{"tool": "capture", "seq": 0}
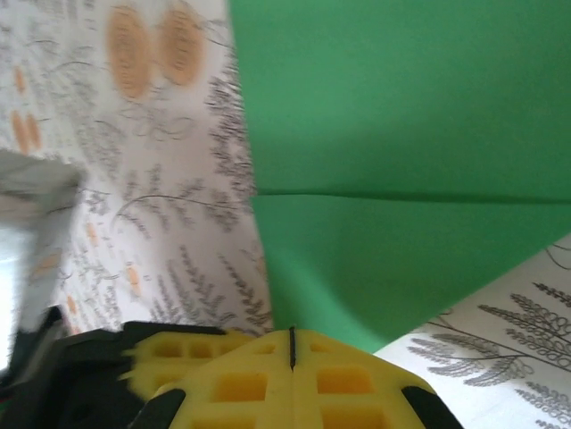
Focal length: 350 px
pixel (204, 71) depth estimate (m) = 0.13
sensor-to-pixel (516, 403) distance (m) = 0.08
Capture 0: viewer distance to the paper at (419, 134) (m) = 0.08
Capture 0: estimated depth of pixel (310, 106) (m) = 0.10
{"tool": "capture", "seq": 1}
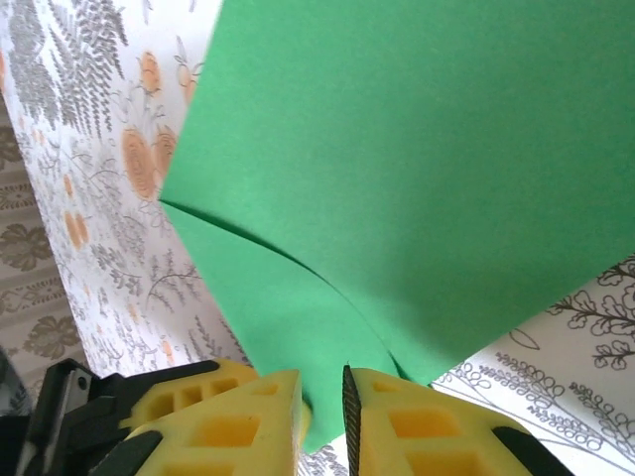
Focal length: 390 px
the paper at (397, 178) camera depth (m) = 0.09
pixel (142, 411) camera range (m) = 0.14
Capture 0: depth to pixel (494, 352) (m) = 0.09
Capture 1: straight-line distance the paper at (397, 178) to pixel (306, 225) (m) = 0.04
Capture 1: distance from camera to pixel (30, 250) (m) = 0.55
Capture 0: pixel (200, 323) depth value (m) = 0.18
